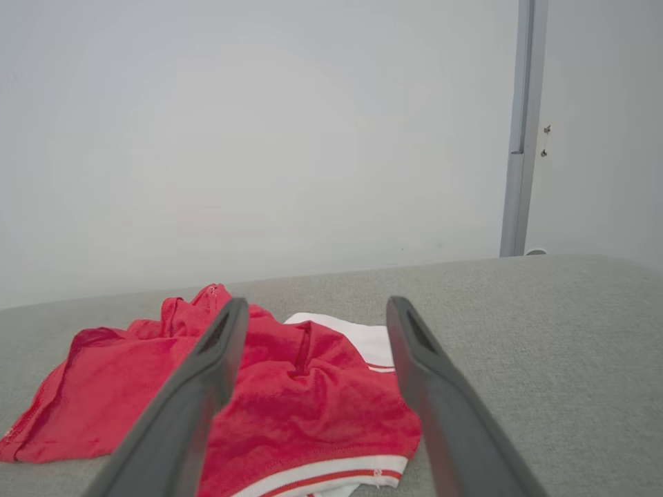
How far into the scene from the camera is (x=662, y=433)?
0.215 meters

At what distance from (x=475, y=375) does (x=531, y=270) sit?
0.194 m

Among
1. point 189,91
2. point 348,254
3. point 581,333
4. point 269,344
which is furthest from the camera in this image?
point 348,254

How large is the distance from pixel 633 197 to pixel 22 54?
1.043 metres

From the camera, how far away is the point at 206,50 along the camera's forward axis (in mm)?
481

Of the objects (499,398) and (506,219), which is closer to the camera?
(499,398)

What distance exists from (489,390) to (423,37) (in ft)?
1.494

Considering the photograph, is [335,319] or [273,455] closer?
[273,455]

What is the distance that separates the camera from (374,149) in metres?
0.545

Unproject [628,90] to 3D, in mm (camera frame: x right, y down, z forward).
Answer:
(463, -247, 540)

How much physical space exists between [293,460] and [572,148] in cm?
63.9

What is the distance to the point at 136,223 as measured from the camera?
60.2 cm

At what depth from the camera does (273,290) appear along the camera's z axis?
439 millimetres

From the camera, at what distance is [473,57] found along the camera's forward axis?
1.599ft

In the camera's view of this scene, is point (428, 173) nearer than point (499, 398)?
No

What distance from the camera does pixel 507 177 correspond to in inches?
22.96

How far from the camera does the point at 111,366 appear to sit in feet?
0.977

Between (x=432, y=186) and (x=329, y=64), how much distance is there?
25.0 centimetres

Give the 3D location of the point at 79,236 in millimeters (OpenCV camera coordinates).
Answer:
(-484, -23, 614)

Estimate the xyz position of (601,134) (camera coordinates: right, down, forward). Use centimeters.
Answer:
(44.0, -18.7, 57.0)

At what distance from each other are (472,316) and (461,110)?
333 mm

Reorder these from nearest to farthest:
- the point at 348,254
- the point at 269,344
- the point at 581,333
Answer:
the point at 269,344 < the point at 581,333 < the point at 348,254

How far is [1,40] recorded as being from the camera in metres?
0.466
